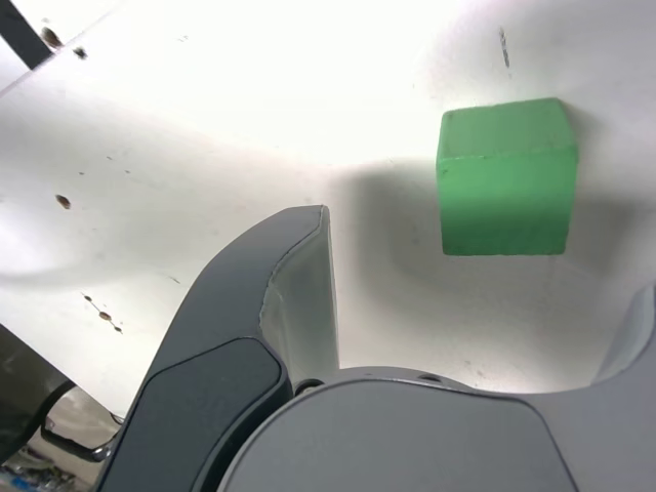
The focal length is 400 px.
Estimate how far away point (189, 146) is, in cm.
19.7
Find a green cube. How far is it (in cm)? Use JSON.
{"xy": [504, 176], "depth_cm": 12.2}
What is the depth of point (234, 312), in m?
0.082
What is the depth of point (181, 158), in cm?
20.2
